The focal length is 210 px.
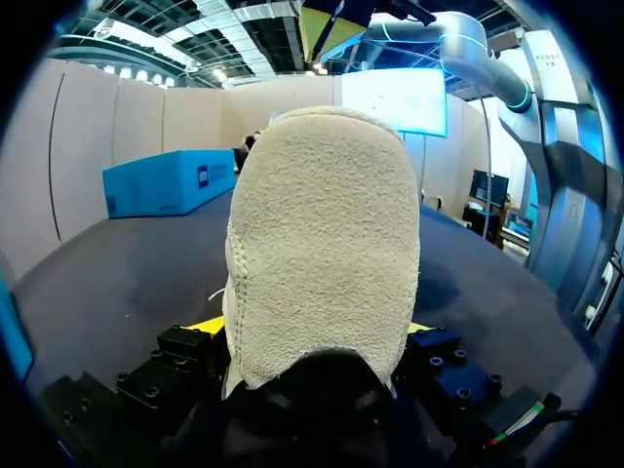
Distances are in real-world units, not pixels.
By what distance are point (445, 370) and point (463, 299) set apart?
0.157 metres

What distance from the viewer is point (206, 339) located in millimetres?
68

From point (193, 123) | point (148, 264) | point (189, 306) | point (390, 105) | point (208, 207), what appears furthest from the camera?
point (193, 123)

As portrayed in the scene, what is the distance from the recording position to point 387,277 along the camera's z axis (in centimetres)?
6.4

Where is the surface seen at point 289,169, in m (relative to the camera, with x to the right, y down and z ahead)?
(-0.007, -0.022, 0.064)

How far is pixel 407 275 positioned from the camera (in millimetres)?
65

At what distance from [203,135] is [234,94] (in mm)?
685

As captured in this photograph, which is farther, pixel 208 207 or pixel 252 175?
pixel 208 207

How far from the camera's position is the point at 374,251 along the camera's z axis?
6.4 cm

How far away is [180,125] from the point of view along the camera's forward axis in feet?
6.176

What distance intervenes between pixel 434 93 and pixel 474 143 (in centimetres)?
116.3

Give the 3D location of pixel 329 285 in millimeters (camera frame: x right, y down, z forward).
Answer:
(6, 14, 63)

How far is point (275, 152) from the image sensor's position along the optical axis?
6.4 centimetres

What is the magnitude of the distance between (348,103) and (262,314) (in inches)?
87.07

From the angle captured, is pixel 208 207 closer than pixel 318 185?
No

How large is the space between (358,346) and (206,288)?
161mm

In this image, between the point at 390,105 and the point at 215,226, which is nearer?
the point at 215,226

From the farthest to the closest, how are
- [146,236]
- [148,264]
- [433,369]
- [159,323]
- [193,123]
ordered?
[193,123]
[146,236]
[148,264]
[159,323]
[433,369]

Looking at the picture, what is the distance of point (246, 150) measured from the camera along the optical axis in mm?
1759

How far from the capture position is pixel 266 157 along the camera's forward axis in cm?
6.4

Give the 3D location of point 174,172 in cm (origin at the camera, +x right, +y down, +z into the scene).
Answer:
(-28.2, -13.8, 34.4)

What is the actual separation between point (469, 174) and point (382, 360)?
2.821 m

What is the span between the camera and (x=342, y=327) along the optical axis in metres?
0.062
